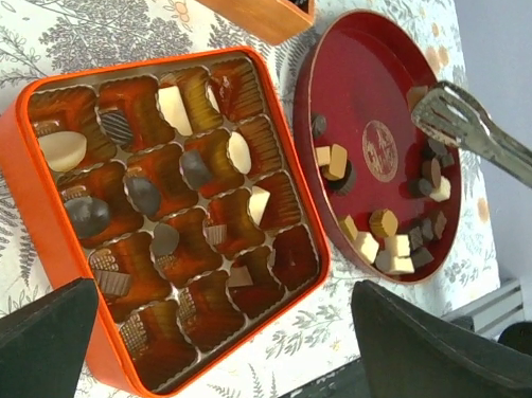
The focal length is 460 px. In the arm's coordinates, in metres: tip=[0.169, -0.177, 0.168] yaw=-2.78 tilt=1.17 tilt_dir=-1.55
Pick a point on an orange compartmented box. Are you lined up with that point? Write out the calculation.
Orange compartmented box: at (143, 146)
Where the gripper would land if lowered vertically: (58, 298)
Gap right in the image ≈ 0.038 m
Gap up in the image ≈ 0.098 m
Image right, in the arm's axes = (cos(yaw), sin(yaw)) = (cos(-2.78), sin(-2.78)) = (-0.935, -0.354)
Image up, in the arm's axes = (-sin(yaw), cos(yaw)) = (0.354, -0.935)
Move = gap right · image right + gap up · image up = 0.038 · (-0.935, -0.354) + 0.098 · (0.354, -0.935) = (-0.001, -0.105) m
New position = tip + move = (0.169, -0.177) + (-0.001, -0.105) = (0.168, -0.282) m
Length of the move = √((-0.001)² + (-0.105)²) = 0.105 m
Lined up (within 0.02 m)? 0.105 ≥ 0.02, so no
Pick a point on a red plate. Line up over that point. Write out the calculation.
Red plate: at (365, 64)
Where the gripper would land if lowered vertically: (58, 298)
Gap right in the image ≈ 0.322 m
Gap up in the image ≈ 0.271 m
Image right, in the arm's axes = (cos(yaw), sin(yaw)) = (cos(-2.78), sin(-2.78)) = (-0.935, -0.354)
Image up, in the arm's axes = (-sin(yaw), cos(yaw)) = (0.354, -0.935)
Move = gap right · image right + gap up · image up = 0.322 · (-0.935, -0.354) + 0.271 · (0.354, -0.935) = (-0.205, -0.367) m
New position = tip + move = (0.169, -0.177) + (-0.205, -0.367) = (-0.036, -0.544) m
Length of the move = √((-0.205)² + (-0.367)²) = 0.420 m
Lined up to begin with (within 0.02 m)? 0.420 ≥ 0.02, so no
